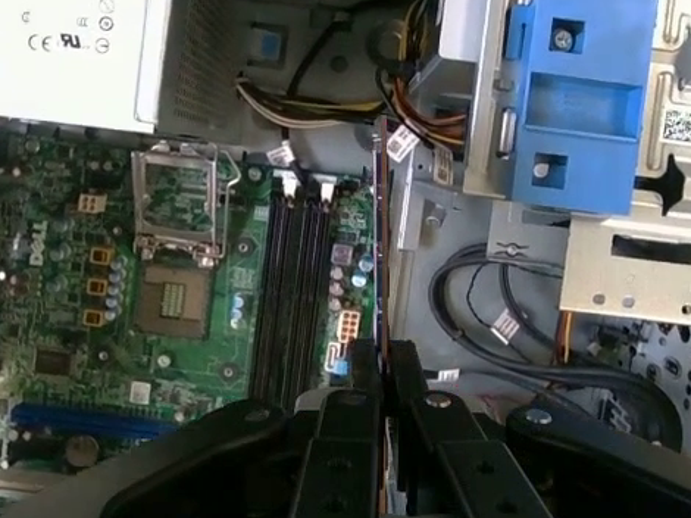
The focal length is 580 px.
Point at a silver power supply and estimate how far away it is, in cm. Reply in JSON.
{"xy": [16, 3], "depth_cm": 19.6}
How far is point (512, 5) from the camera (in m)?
0.192
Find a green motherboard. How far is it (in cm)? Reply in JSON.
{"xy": [49, 306], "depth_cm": 34.3}
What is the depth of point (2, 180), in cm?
34.0
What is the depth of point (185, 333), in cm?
34.0
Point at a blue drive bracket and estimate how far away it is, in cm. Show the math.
Position in the image: (578, 86)
Edges: (510, 72), (644, 89)
Apparent size = sqrt((644 - 510)^2 + (89 - 72)^2) = 135 px
True size ≈ 4.2 cm
Depth = focal length * true size / apparent size = 580 * 4.2 / 135 = 18.0 cm
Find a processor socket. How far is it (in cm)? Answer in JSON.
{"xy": [178, 299], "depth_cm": 34.1}
